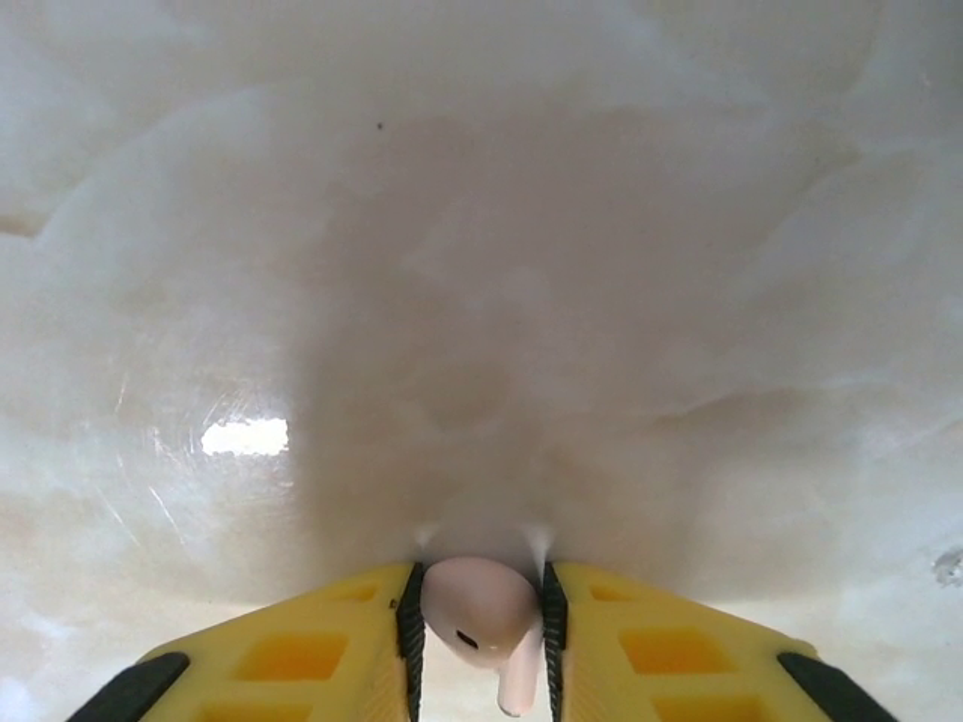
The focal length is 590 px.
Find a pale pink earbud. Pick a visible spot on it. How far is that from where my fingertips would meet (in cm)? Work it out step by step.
Where the fingertips would meet: at (485, 590), depth ≈ 9.3 cm
Pale pink earbud: at (479, 605), depth ≈ 8.5 cm
Forward = object depth - fingertip depth = 8.5 - 9.3 = -0.8 cm
Right of the fingertips ≈ -0.1 cm
Down from the fingertips ≈ -0.1 cm
Total distance = √(forward² + right² + down²) = √((-0.8)² + (-0.1)² + (-0.1)²) = 0.8 cm
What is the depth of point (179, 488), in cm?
8.4
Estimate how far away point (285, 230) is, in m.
0.069
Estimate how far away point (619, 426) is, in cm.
7.9
